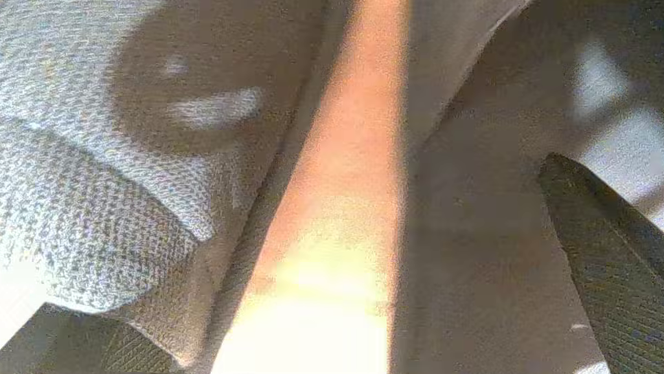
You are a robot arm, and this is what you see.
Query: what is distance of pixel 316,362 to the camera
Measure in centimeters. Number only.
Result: 14.2
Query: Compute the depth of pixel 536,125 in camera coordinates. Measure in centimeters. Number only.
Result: 12.3
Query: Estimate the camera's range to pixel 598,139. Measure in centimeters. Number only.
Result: 12.2
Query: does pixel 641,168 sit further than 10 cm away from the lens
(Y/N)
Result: Y
